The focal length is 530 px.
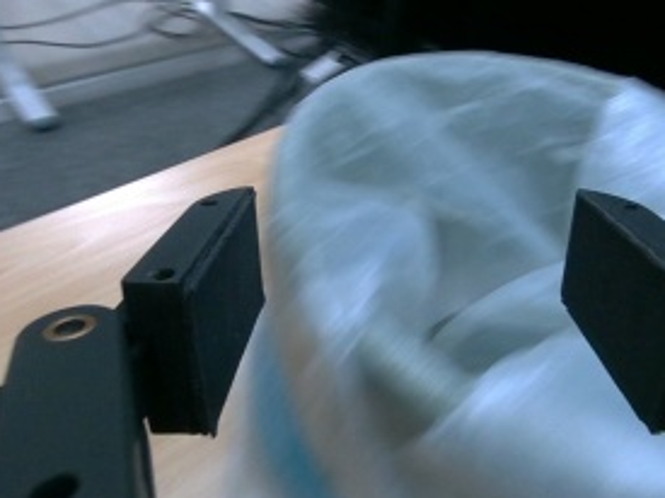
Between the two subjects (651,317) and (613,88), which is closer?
(651,317)

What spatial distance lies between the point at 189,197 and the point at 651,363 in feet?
1.383

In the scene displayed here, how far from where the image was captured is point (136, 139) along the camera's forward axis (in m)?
1.506

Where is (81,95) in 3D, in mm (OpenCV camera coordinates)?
(-738, -456, 1619)

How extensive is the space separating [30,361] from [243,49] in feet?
6.569

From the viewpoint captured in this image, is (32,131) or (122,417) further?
(32,131)

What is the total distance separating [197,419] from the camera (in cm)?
8.3

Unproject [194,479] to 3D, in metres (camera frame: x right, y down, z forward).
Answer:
(-0.075, 0.128, 0.301)

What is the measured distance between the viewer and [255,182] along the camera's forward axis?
0.480 m

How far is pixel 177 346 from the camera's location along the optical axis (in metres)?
0.079

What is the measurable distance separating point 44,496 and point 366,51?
1.985 metres

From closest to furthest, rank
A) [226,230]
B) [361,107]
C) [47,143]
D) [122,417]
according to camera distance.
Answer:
[122,417]
[226,230]
[361,107]
[47,143]

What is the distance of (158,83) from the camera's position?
1.706 meters

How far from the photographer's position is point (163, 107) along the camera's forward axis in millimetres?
1622

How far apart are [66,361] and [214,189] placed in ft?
1.345

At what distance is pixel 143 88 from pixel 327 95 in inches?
63.77

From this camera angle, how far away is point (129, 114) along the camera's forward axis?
1.578m

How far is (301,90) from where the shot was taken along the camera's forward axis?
69.76 inches

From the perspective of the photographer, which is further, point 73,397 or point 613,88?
point 613,88

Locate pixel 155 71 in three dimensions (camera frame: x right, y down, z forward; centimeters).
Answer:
(-56.7, -57.8, 175.3)

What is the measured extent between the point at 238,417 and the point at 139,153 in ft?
4.192

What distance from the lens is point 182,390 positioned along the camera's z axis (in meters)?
0.081

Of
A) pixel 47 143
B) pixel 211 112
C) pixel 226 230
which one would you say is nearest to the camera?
pixel 226 230
